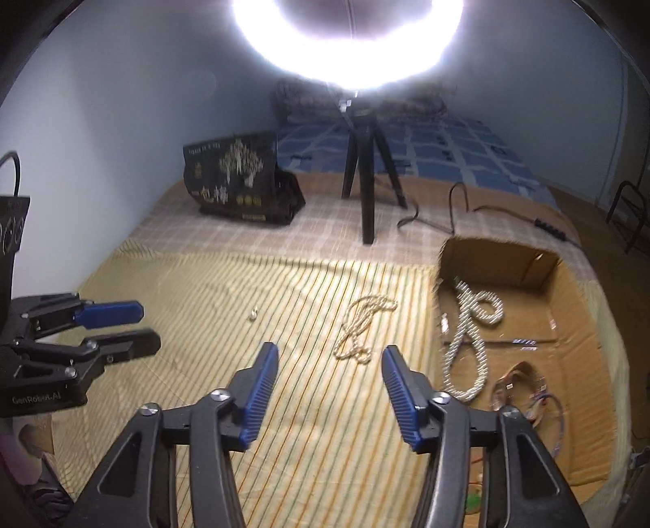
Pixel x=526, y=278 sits 230 millimetres from the camera.
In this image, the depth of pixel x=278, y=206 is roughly 355 millimetres.
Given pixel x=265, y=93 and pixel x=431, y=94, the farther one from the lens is pixel x=265, y=93.
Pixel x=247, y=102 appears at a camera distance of 749 millimetres.
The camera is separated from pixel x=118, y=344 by 106 millimetres.
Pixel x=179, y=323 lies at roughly 274 millimetres from the camera.
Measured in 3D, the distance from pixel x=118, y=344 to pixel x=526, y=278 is 384 millimetres.
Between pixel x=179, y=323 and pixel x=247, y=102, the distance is 898 millimetres.
